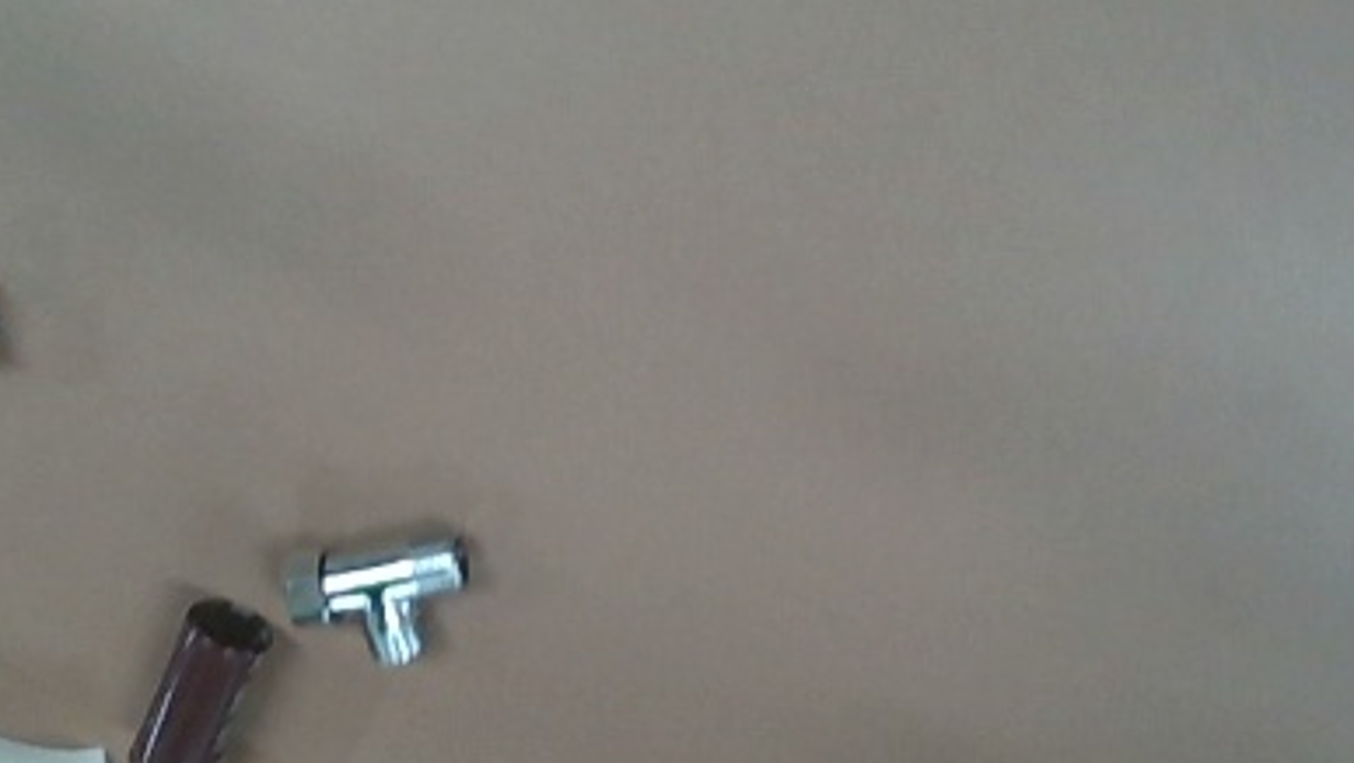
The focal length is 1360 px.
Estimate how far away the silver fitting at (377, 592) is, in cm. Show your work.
Physical size: about 3.7 cm
Endpoints: (374, 552), (385, 663)
Size in pixels = sqrt((385 - 374)^2 + (663 - 552)^2) = 112 px
Distance = focal length * physical size / size in pixels = 1360 * 3.7 / 112 = 44.9 cm
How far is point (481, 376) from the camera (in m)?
0.43
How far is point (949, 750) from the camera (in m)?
0.45
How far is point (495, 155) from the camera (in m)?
0.41
